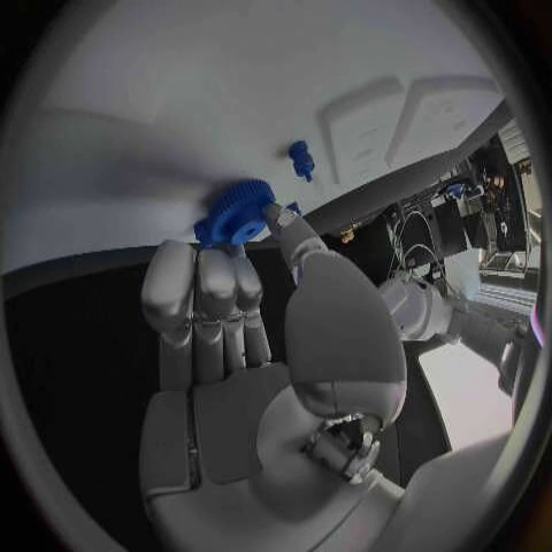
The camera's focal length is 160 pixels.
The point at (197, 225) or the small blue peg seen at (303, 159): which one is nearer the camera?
the small blue peg seen at (303, 159)

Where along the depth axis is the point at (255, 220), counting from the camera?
11.5 centimetres

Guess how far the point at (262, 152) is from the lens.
8.4 centimetres

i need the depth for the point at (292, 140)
8.2 centimetres

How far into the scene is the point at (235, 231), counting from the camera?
11.9 centimetres

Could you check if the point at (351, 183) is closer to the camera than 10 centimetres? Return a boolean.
false

